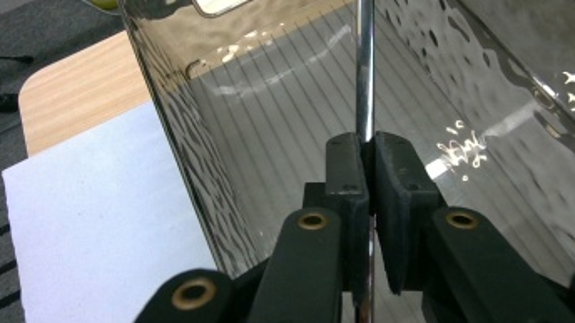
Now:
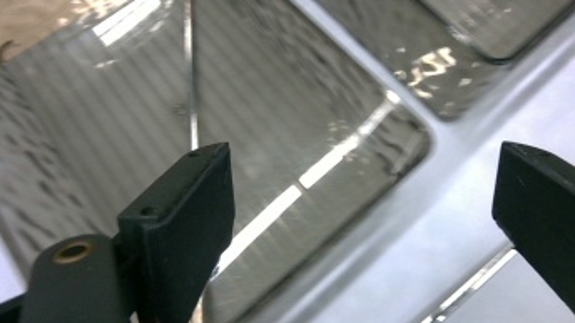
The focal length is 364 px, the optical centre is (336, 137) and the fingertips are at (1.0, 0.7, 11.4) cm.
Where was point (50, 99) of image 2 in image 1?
[226, 122]
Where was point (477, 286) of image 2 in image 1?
out of view
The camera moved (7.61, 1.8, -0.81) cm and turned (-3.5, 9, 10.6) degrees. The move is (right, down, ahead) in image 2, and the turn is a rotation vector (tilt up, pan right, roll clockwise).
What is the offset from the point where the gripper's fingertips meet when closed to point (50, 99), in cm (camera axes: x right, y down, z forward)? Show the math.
Match in image 1: (226, 122)
Lens distortion: small
Corrected for the turn = (226, 122) rotated by (3.5, -9, -10.6) degrees = (157, 125)
Disparity in x = 157 - 50 = 107 px
Pixels from centre = 157 - 336 = -179 px
Depth = (focal length · move right - pixels from centre · move ahead) / disparity = (364 · 7.61 - (-179) · (-0.81)) / 107 = (2770.04 - 144.99) / 107 = 2625.05 / 107 = 24.5 cm
Right of the camera ≈ -19.4 cm
Down from the camera ≈ -2.6 cm
From the fingertips = (right, down, depth) - fingertips = (-19.4, -2.6, 24.5) - (1.0, 0.7, 11.4) = (-20.4, -3.3, 13.1) cm
If I closed now, would that point be between the fingertips? no
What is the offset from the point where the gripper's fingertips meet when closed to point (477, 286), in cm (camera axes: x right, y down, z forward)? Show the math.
Match in image 1: out of view, so can't triangulate
Depth ≈ 20.1 cm
Right of the camera = (x - centre x) · depth / focal length = (477 - 336) · 20.1 / 364 = 7.8 cm
Down from the camera = (y - centre y) · depth / focal length = (286 - 137) · 20.1 / 364 = 8.2 cm
From the fingertips = (right, down, depth) - fingertips = (7.8, 8.2, 20.1) - (1.0, 0.7, 11.4) = (6.8, 7.5, 8.7) cm
If I closed now, would that point be between the fingertips? no
